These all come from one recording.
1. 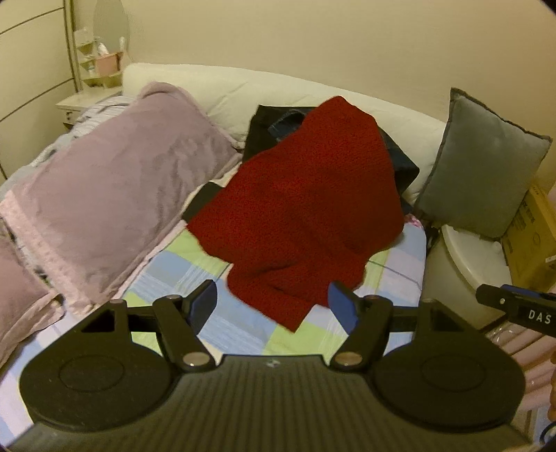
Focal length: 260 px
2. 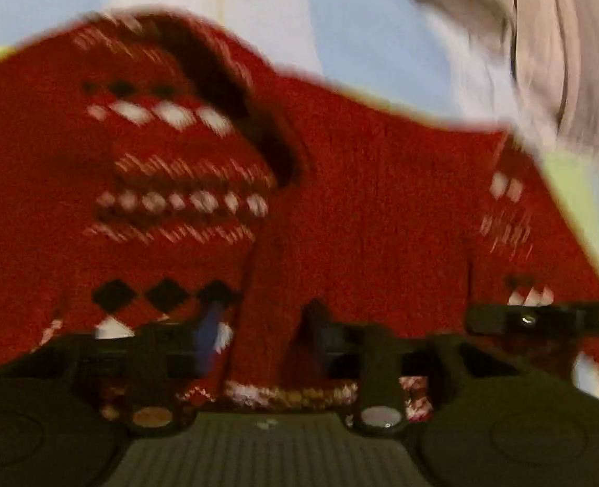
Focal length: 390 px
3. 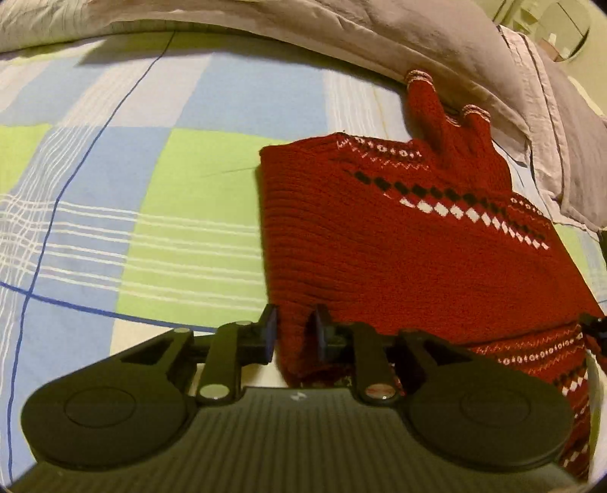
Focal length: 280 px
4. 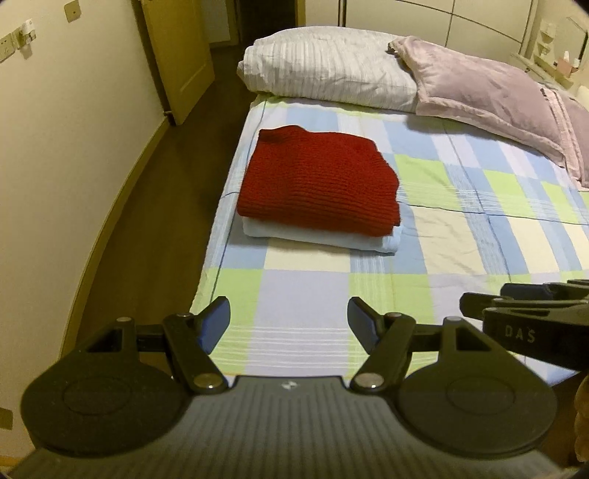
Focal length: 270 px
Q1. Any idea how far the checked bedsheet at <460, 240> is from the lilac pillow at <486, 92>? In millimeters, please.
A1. 607 mm

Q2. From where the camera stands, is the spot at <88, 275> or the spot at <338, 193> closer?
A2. the spot at <338, 193>

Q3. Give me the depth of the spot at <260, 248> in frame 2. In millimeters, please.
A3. 171 mm

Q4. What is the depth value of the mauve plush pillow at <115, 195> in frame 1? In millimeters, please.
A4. 584 mm

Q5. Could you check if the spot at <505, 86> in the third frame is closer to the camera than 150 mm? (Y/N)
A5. N

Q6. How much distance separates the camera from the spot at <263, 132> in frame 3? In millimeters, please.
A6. 238 mm

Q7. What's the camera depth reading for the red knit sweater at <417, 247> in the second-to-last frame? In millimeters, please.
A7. 209 mm

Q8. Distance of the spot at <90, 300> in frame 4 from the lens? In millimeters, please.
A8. 1038 mm

